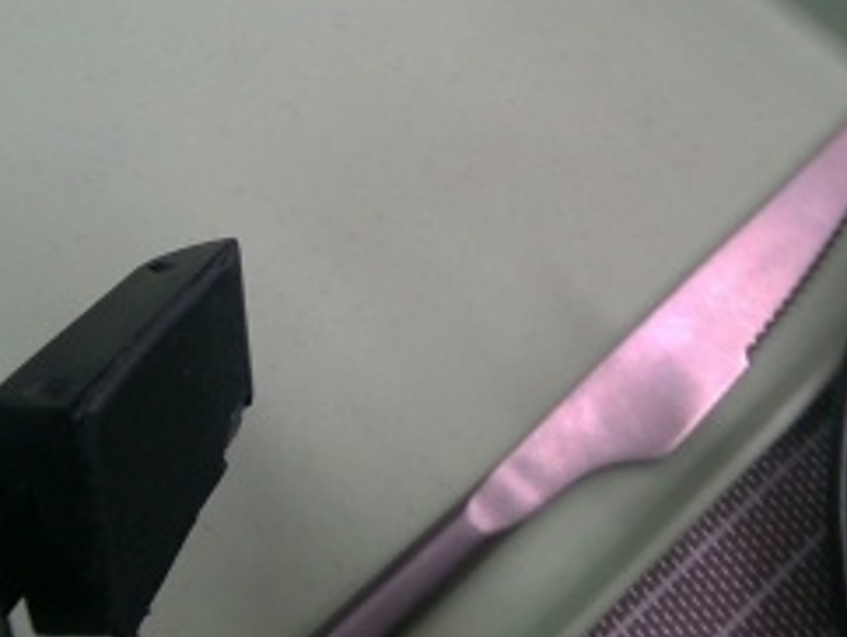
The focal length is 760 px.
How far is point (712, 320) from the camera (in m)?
0.153
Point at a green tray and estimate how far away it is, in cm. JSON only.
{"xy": [180, 26], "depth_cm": 18.4}
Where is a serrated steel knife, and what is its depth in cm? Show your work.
Location: (691, 341)
Endpoints: (600, 362), (681, 444)
Apparent size = sqrt((681 - 600)^2 + (444 - 362)^2) = 115 px
Actual size: about 2.2 cm
Distance from the camera = focal length * actual size / apparent size = 760 * 2.2 / 115 = 14.5 cm
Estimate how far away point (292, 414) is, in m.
0.155
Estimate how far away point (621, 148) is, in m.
0.169
